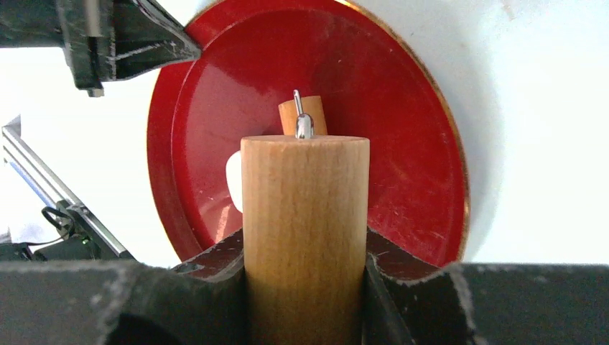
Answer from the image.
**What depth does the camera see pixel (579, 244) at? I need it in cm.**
about 17.5 cm

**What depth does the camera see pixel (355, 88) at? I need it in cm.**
about 21.8 cm

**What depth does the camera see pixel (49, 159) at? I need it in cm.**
about 49.9 cm

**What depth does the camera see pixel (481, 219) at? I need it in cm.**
about 19.8 cm

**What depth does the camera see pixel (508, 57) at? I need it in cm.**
about 17.3 cm

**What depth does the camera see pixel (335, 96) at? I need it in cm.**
about 22.7 cm

